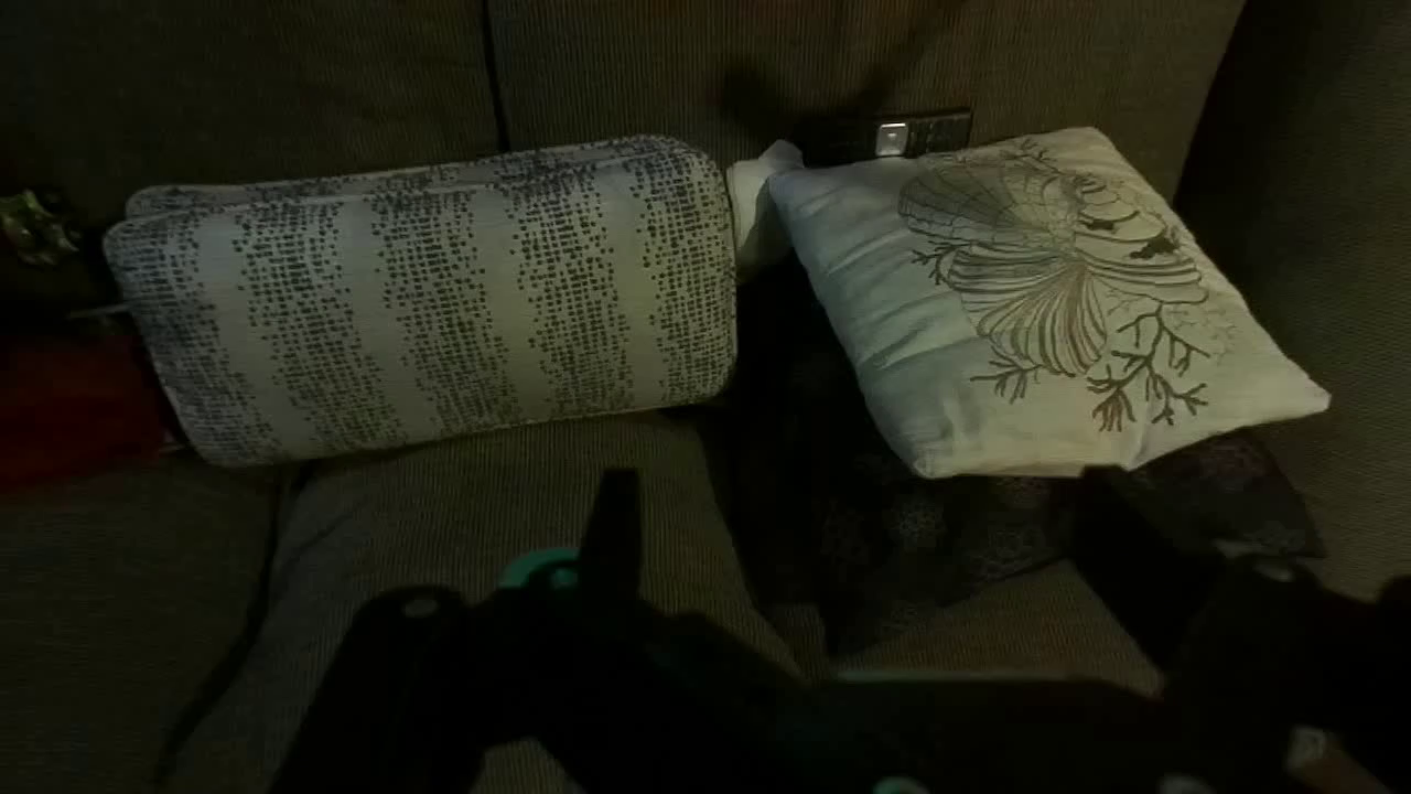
<question>Longest visible extent of the white pillows?
[A] 250 centimetres
[B] 57 centimetres
[C] 119 centimetres</question>
<answer>B</answer>
<question>Would you mind estimating how wide the white pillows is?
[A] 15 centimetres
[B] 28 centimetres</question>
<answer>B</answer>
<question>Tell me which of the remote and the dark floral pillow sits nearer to the lens.
[A] the dark floral pillow
[B] the remote</question>
<answer>A</answer>
